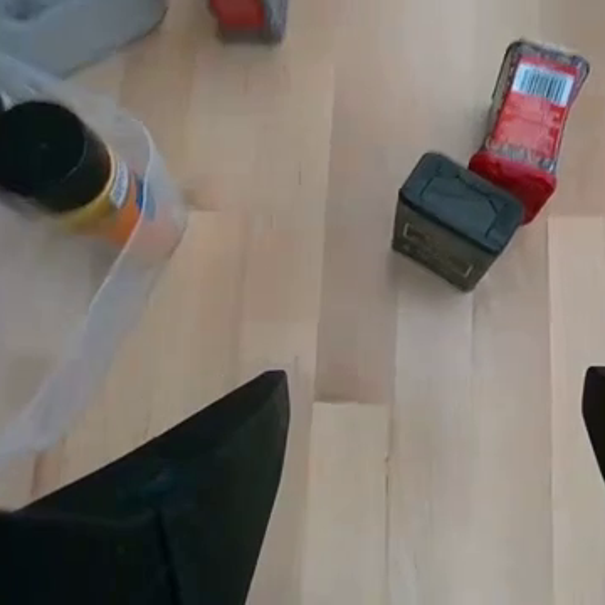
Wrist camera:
**Question:** What distance is the seasoning jar located at [543, 69] from the robot's fingertips?
a. 0.615 m
b. 0.156 m
c. 0.390 m
d. 0.247 m
**Answer:** d.

**Question:** distance gripper fingertips→the black box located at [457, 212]?
a. 0.504 m
b. 0.290 m
c. 0.167 m
d. 0.875 m
**Answer:** c.

